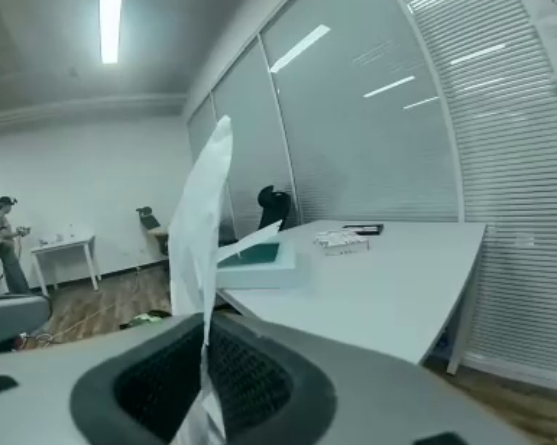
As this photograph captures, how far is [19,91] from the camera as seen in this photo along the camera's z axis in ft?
4.169

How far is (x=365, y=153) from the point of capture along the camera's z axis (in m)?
1.266

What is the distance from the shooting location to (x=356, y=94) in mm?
1189

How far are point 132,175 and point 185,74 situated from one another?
1838 millimetres

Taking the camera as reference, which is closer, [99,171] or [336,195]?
[336,195]

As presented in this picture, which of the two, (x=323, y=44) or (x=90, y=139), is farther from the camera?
(x=90, y=139)

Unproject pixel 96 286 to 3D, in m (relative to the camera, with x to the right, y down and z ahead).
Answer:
(-2.366, 0.941, 2.212)

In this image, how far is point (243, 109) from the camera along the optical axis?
200.2cm

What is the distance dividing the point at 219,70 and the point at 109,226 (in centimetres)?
274.5

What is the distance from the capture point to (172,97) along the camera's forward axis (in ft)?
9.126

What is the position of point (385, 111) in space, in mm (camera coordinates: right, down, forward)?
(599, -566, 1108)

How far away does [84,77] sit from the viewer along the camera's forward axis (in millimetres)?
1811

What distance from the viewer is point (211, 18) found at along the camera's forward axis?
182.3 cm

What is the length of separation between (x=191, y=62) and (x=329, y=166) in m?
2.657

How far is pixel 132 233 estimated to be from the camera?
2889 millimetres

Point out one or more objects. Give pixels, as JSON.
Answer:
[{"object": "paper", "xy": [207, 210]}]

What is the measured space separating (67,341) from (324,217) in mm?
2322

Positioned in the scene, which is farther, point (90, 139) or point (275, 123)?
point (90, 139)
